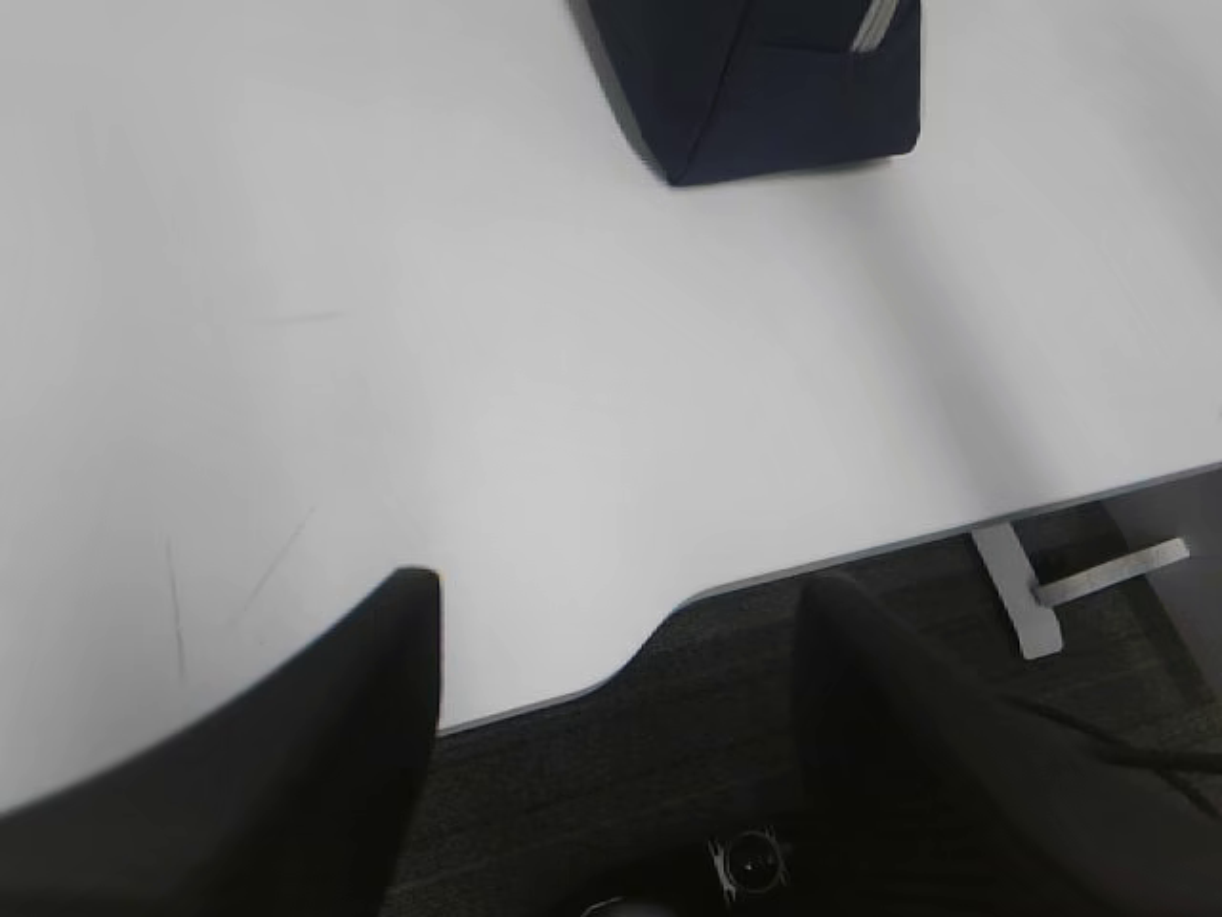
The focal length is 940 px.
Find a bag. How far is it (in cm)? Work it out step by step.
Location: (739, 86)
Opposite edges: (625, 92), (919, 92)
Size in the image = 919 − 625 = 294 px
Actual size ≈ 14.2 cm
Depth = focal length × actual size ÷ size in the image = 940 × 14.2 ÷ 294 = 45.4 cm
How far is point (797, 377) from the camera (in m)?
0.43
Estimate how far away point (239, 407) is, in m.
0.38
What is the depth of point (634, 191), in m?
0.46
